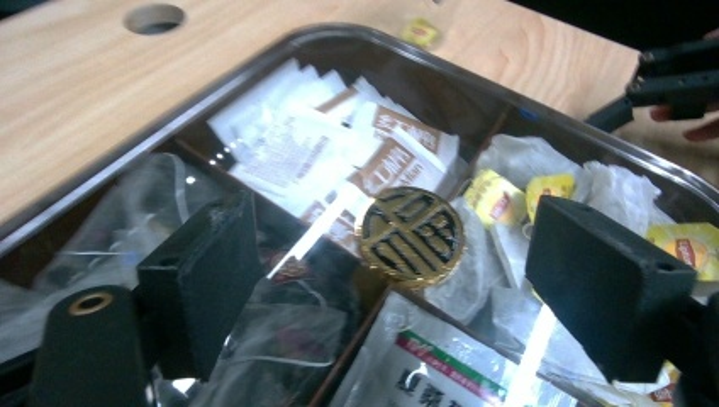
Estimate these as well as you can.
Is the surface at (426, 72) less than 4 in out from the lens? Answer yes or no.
no
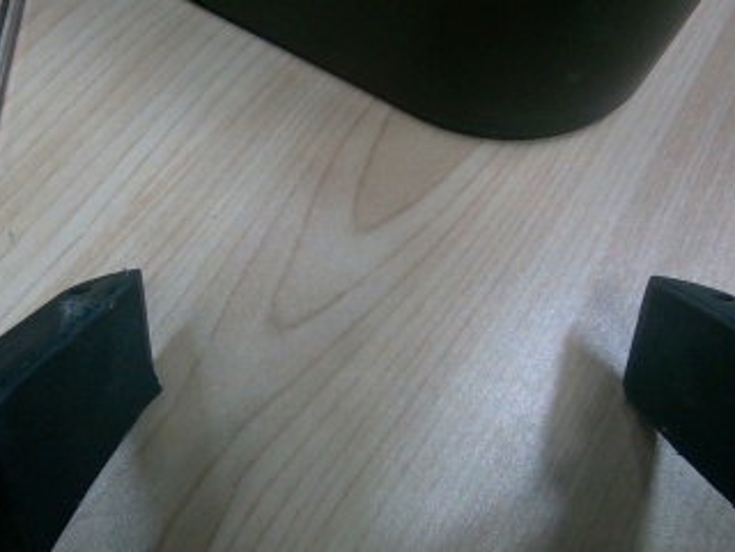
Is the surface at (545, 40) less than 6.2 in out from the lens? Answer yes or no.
yes
